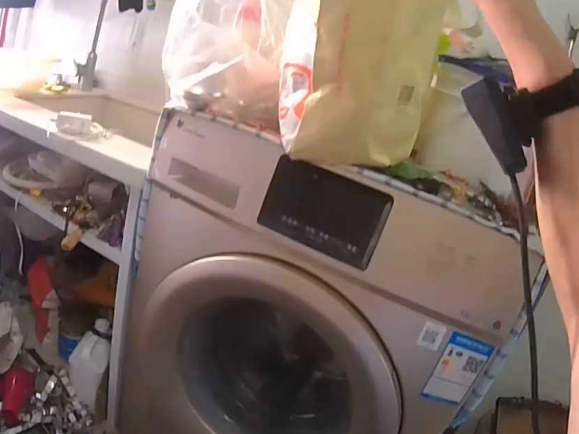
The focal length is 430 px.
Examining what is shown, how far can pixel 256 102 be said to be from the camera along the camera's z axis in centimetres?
67.4

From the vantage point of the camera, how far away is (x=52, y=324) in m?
1.194

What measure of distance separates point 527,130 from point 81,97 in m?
1.382

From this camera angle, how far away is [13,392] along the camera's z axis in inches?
32.40

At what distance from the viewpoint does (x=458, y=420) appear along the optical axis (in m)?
0.563

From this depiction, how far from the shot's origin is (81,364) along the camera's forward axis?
92.1cm

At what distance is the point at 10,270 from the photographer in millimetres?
1291

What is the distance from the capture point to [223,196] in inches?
24.36

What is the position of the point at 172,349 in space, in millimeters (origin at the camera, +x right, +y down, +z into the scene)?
(-206, 236, 718)

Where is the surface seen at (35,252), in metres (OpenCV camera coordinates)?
(-0.798, 0.110, 1.179)

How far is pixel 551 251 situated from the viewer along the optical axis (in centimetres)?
27.3

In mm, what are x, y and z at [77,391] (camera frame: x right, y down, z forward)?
(-541, 452, 944)

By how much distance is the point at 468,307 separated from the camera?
0.505 metres
